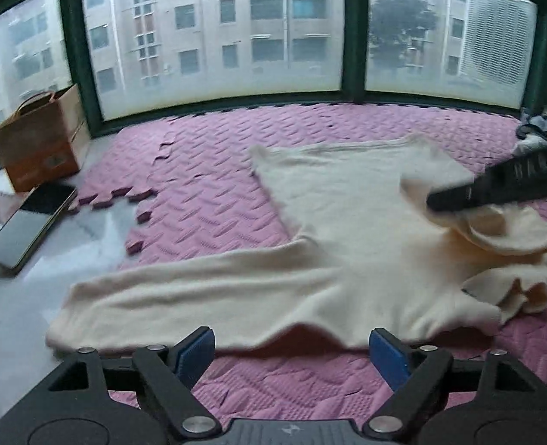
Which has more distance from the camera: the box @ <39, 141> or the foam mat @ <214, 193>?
The box.

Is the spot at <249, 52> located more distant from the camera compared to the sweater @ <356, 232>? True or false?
True.

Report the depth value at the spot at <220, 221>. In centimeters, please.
33.0 centimeters.

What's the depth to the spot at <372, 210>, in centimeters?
33.2 centimeters.

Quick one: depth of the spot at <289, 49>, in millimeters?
640 millimeters.

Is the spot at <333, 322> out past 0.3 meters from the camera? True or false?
False.

